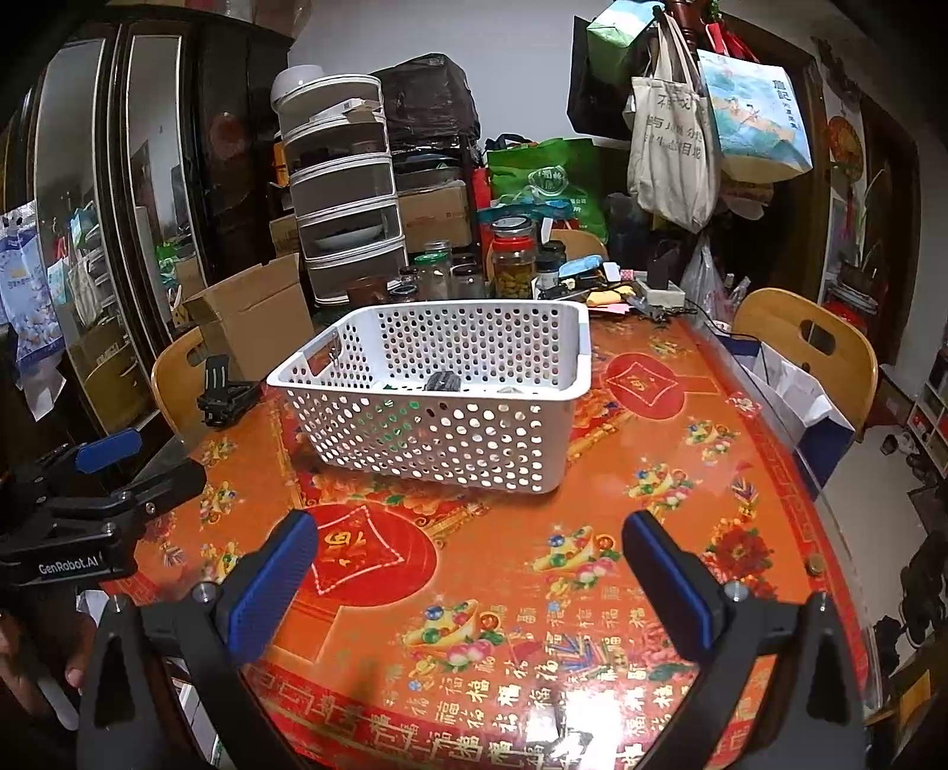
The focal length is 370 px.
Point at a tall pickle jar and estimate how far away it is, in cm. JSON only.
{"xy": [515, 255], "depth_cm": 68.9}
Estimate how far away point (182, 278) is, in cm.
134.4
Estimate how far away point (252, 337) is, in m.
0.58
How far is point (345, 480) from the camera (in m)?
0.38
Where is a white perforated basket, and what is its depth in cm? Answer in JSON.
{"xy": [356, 394], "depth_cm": 29.1}
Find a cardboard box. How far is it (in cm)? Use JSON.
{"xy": [255, 319], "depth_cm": 57.7}
